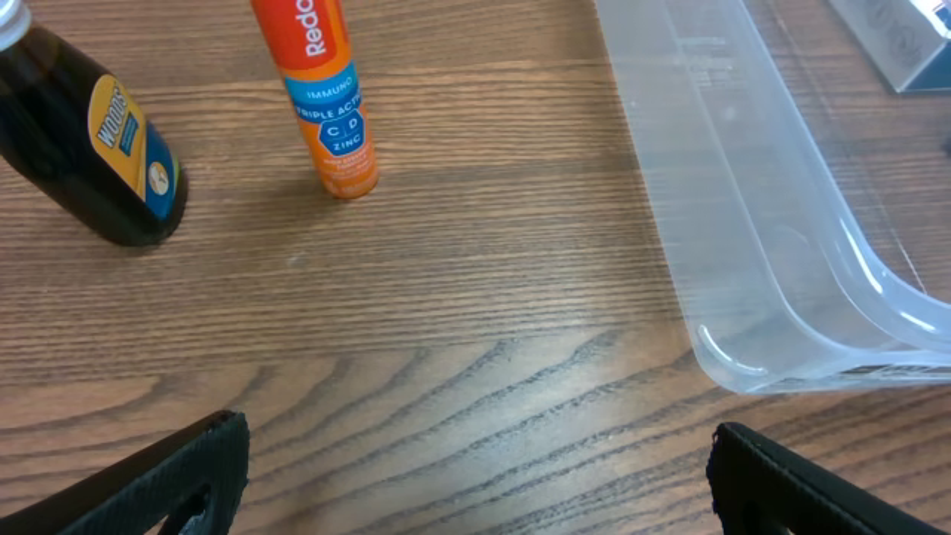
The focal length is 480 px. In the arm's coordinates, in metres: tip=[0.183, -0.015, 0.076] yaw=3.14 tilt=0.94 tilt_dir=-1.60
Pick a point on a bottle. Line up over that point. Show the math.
Bottle: at (83, 146)
Spot straight below the gripper: (465, 477)
Error right in the image ≈ -0.134 m
Error up in the image ≈ 0.098 m
Image right, in the arm's axes = (cos(yaw), sin(yaw)) = (cos(3.14), sin(3.14)) = (-1.000, 0.002)
Image up, in the arm's axes = (-sin(yaw), cos(yaw)) = (-0.002, -1.000)
Move = error right * image right + error up * image up = -0.134 * (-1.000, 0.002) + 0.098 * (-0.002, -1.000) = (0.134, -0.098) m
Target = tip + move = (0.183, -0.015) + (0.134, -0.098) = (0.317, -0.113) m
Distance to move = sqrt(0.134^2 + (-0.098)^2) = 0.166 m
Already lined up (within 0.02 m)? 0.166 >= 0.02, so no
